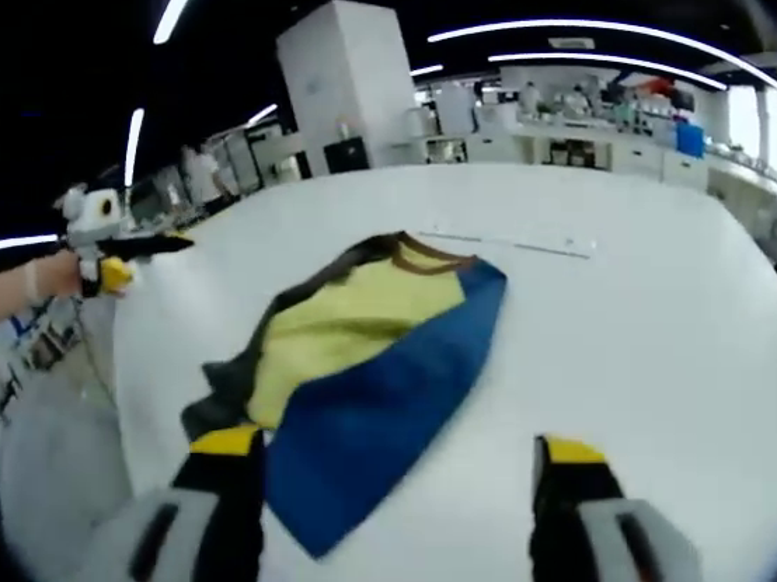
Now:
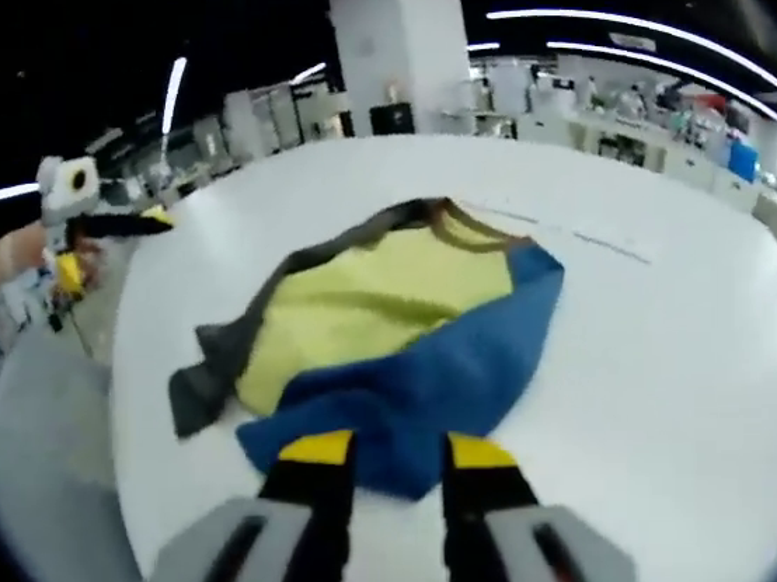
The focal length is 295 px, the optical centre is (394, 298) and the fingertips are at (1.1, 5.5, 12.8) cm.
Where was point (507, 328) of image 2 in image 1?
[458, 333]
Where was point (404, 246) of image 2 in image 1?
[371, 277]
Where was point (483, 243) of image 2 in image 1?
[436, 266]
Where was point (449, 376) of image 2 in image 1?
[413, 377]
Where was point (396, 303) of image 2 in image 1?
[368, 324]
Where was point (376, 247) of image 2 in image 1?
[347, 281]
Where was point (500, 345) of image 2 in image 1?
[453, 347]
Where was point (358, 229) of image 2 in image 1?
[329, 268]
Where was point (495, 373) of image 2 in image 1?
[452, 369]
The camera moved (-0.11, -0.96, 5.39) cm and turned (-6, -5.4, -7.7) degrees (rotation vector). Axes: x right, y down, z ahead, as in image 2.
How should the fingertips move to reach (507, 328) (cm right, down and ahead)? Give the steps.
In image 1: (458, 333)
Lens distortion: too large to triangulate
Depth by eye ~ 18.2 cm
Right of the camera ~ 7.3 cm
Down from the camera ~ 2.0 cm
From the fingertips = (right, down, depth) - fingertips = (7.3, 2.0, 18.2) - (1.1, 5.5, 12.8) = (6.2, -3.5, 5.4) cm
If I closed now, would that point be between the fingertips? no
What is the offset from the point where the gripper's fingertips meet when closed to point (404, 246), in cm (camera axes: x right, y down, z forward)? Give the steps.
In image 1: (371, 277)
Lens distortion: small
Without the rotation = (371, 277) rotated by (6, 5.4, 7.7) degrees = (404, 245)
Parallax in y = 245 - 246 = -1 px, too small to triangulate
Depth by eye ~ 34.8 cm
Right of the camera ~ 1.2 cm
Down from the camera ~ -6.3 cm
From the fingertips = (right, down, depth) - fingertips = (1.2, -6.3, 34.8) - (1.1, 5.5, 12.8) = (0.1, -11.8, 22.0) cm
If I closed now, would that point be between the fingertips? no
